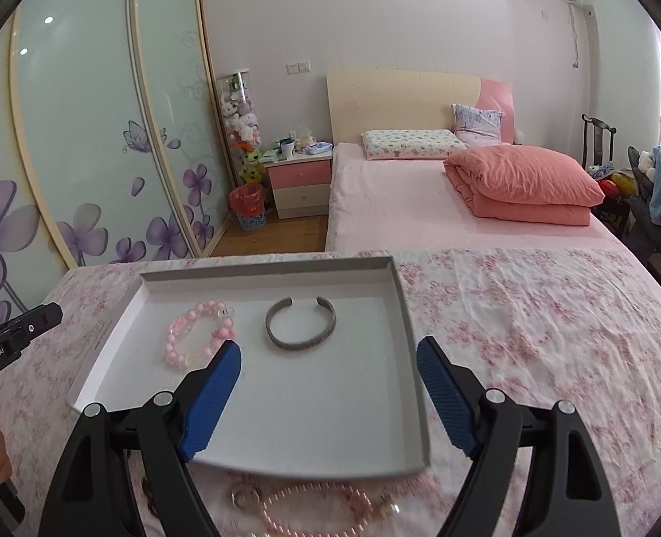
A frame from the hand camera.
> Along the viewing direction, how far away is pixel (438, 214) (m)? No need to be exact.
approximately 1.01 metres
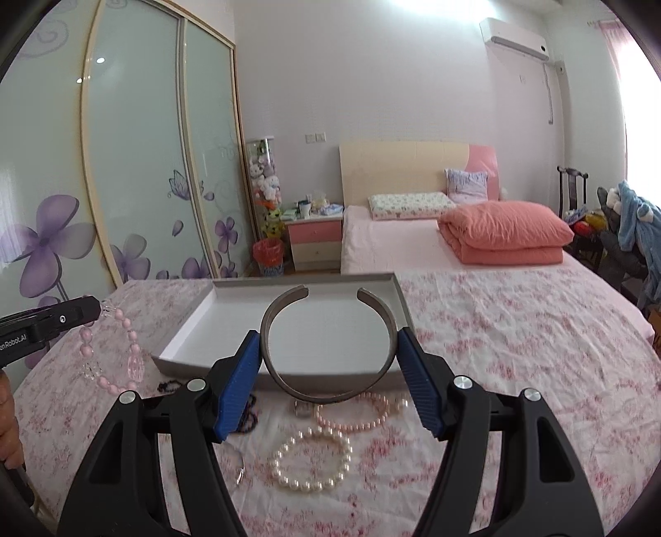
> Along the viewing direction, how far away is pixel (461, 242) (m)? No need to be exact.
approximately 1.17 metres
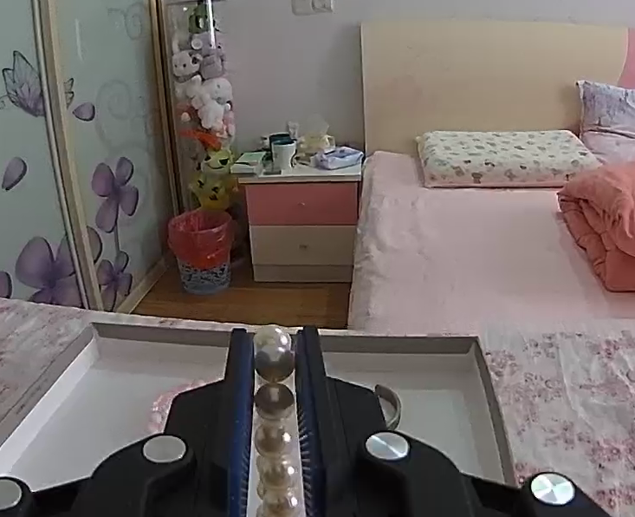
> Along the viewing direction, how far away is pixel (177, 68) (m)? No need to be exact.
approximately 2.02 metres
